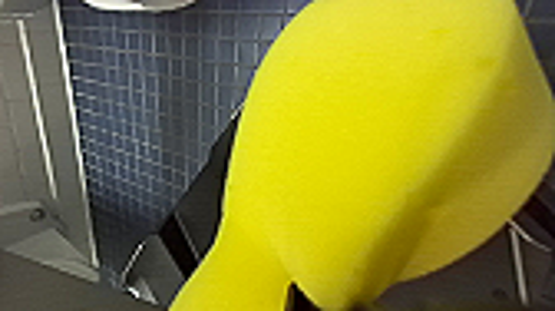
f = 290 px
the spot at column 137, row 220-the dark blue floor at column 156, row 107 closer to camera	dark blue floor at column 156, row 107
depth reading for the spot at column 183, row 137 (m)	0.768
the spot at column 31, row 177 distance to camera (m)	0.953
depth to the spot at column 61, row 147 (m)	0.994
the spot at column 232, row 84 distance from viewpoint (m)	0.651
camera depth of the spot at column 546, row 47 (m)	0.381
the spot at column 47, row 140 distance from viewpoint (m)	0.961
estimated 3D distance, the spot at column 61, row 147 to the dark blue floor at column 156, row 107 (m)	0.476
